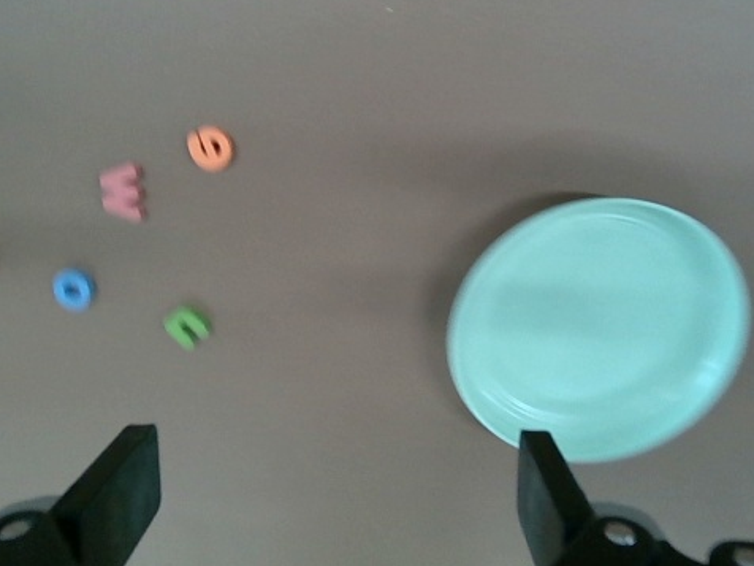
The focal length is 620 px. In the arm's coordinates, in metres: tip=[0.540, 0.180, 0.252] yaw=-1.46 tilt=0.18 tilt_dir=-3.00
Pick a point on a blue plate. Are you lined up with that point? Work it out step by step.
Blue plate: pixel (599, 327)
Where the gripper would land: (361, 199)
Gap right in the picture ≈ 0.166 m
Gap up in the picture ≈ -0.095 m
Picture right, in the arm's axes = (cos(yaw), sin(yaw)) = (cos(-1.46), sin(-1.46)) = (0.111, -0.994)
Picture up, in the arm's axes = (-sin(yaw), cos(yaw)) = (0.994, 0.111)
Move = gap right · picture right + gap up · picture up = 0.166 · (0.111, -0.994) + (-0.095) · (0.994, 0.111) = (-0.076, -0.176) m
New position = tip + move = (0.540, 0.180) + (-0.076, -0.176) = (0.464, 0.004) m
Distance to move = √((-0.076)² + (-0.176)²) = 0.192 m
Lined up (within 0.02 m)? 0.192 ≥ 0.02, so no
